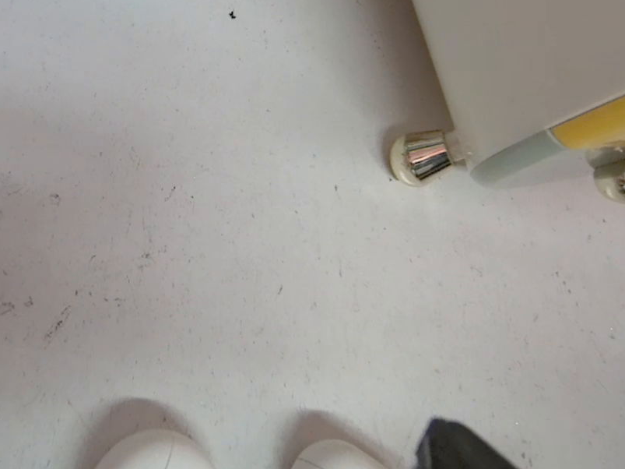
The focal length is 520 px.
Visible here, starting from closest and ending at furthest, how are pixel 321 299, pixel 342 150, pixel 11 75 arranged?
pixel 11 75 < pixel 321 299 < pixel 342 150

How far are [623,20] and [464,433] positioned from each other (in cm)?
13.0

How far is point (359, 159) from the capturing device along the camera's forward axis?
0.279m

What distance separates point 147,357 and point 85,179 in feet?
0.224

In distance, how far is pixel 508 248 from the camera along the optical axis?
329 millimetres

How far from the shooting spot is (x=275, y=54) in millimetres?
260

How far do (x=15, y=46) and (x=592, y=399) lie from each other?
33.6 cm

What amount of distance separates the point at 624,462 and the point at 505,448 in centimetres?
8.5

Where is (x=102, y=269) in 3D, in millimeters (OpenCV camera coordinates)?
(-80, 13, 190)

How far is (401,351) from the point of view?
0.269m

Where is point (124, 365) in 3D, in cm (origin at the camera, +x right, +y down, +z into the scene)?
(-7.0, 4.6, 19.0)

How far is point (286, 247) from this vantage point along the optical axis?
0.242 m

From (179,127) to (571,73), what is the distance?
141 millimetres

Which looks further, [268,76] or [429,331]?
[429,331]

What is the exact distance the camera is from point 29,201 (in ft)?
0.580

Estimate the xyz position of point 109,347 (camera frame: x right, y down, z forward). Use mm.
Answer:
(-75, 39, 187)

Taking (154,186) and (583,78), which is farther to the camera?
(154,186)

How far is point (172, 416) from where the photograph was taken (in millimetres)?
198

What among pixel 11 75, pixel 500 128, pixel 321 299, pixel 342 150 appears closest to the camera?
pixel 11 75

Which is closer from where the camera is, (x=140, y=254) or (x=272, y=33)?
(x=140, y=254)

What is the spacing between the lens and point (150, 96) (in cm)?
21.4

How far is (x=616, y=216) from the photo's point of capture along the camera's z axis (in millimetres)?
397

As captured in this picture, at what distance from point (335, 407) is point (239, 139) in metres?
0.115
